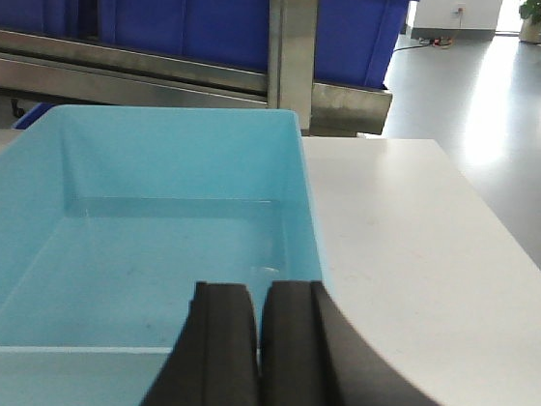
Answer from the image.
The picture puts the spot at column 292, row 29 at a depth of 62 cm.
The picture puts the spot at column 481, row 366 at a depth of 32 cm.
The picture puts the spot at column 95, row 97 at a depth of 68 cm.
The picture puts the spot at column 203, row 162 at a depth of 49 cm.
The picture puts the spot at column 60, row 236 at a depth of 44 cm.
